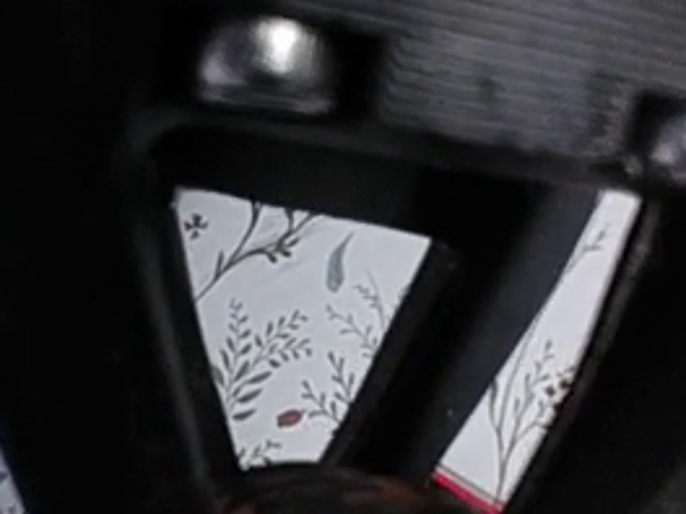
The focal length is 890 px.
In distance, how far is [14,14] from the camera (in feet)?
0.108

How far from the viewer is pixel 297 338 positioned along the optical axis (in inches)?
12.93

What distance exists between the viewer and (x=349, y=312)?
32.9cm

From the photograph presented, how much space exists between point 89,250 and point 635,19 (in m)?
0.026

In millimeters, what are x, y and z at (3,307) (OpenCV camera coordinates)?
(-16, 3, 40)

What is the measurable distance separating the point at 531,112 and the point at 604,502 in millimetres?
26

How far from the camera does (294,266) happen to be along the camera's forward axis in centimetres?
34.2

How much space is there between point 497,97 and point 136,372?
0.072ft

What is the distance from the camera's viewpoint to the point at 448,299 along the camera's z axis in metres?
0.093

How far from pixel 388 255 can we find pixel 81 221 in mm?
298

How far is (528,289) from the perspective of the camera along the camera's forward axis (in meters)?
0.091

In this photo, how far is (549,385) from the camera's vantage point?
0.301 meters

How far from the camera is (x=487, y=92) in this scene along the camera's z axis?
0.036m

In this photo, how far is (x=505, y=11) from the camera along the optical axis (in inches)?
1.36

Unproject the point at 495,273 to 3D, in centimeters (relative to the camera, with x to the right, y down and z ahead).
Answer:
(1.5, 0.2, 8.9)

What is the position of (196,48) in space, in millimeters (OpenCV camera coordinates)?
(-6, -9, 35)
